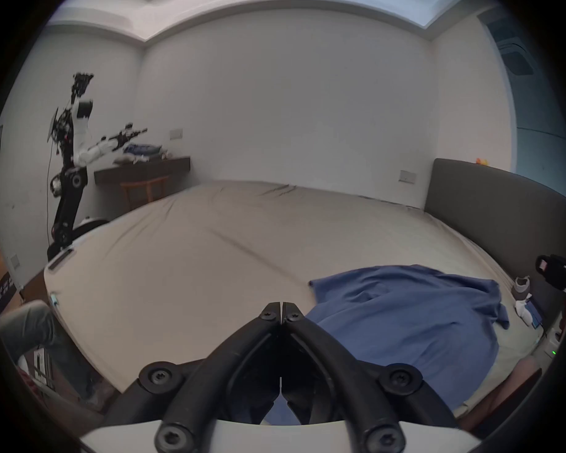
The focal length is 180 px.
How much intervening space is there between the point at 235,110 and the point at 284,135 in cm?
48.1

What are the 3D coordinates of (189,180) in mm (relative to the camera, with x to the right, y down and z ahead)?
(-922, -455, 1533)

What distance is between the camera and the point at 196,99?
1.20m

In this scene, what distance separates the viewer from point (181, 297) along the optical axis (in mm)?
302

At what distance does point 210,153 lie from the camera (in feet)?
4.60

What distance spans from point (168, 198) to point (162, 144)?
3.258 ft

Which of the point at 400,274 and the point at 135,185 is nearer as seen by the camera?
the point at 400,274

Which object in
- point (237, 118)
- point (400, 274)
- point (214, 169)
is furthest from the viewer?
point (214, 169)

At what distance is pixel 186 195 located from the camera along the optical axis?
1.00m

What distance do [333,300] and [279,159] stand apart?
1.25 m

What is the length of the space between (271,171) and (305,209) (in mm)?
671

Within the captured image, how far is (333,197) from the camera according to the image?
1188 mm

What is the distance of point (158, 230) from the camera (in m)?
0.54

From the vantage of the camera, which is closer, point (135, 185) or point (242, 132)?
point (135, 185)

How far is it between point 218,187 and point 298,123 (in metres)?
0.80

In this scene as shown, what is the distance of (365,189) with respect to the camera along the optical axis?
1.35m

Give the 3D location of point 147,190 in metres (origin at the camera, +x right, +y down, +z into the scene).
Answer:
(-0.983, -0.262, 1.005)

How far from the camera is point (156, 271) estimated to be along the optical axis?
35.9cm

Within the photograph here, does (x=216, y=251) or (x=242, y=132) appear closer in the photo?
(x=216, y=251)

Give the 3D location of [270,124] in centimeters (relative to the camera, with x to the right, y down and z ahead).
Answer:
(-9.8, -81.5, 125.3)

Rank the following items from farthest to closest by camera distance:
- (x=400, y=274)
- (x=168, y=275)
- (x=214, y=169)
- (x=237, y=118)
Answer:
(x=214, y=169)
(x=237, y=118)
(x=400, y=274)
(x=168, y=275)

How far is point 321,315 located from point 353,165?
129.8cm

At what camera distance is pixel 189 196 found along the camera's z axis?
3.211 ft
